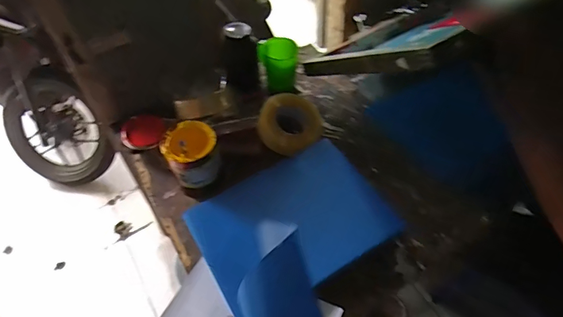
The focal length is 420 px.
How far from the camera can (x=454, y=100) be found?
2.917 ft

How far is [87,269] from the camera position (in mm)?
1556

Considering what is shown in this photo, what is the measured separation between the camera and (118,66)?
38.89 inches

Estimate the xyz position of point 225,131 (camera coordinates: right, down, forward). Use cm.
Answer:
(-12.9, -6.1, 95.9)

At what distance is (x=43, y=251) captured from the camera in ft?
5.295

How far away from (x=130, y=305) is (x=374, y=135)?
1.029 m

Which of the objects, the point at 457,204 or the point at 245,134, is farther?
the point at 245,134

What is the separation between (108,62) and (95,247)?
3.010 ft

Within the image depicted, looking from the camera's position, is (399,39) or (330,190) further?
(399,39)

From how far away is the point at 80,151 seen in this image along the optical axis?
69.82 inches

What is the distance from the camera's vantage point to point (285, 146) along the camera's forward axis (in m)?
0.983

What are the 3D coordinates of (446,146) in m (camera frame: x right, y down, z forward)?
(0.356, -0.025, 0.904)

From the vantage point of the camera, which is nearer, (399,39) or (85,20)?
(85,20)

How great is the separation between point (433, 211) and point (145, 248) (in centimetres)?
112.0

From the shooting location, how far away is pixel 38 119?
1688 millimetres

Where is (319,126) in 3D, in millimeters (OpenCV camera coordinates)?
(90, -76, 999)

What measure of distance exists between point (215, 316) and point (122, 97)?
59.0 cm

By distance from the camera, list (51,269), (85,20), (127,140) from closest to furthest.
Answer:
(85,20) < (127,140) < (51,269)

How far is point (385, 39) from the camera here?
1.101m

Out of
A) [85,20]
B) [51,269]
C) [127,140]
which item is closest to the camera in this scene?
[85,20]

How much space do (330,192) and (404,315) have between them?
49.1cm

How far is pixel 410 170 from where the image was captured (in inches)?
36.96

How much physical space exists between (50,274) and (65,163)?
0.464m
